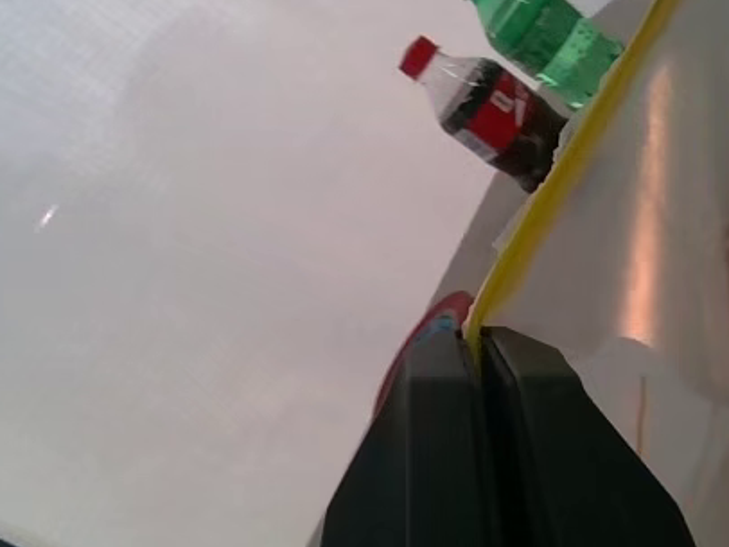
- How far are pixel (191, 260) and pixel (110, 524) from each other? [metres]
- approximately 0.329 metres
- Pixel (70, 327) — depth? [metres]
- approximately 0.852 metres
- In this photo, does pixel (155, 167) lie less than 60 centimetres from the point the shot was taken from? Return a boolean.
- false
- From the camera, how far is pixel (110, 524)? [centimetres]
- approximately 84.6 centimetres
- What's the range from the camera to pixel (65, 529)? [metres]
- approximately 0.846 metres
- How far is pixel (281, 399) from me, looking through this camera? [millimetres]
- approximately 886 millimetres
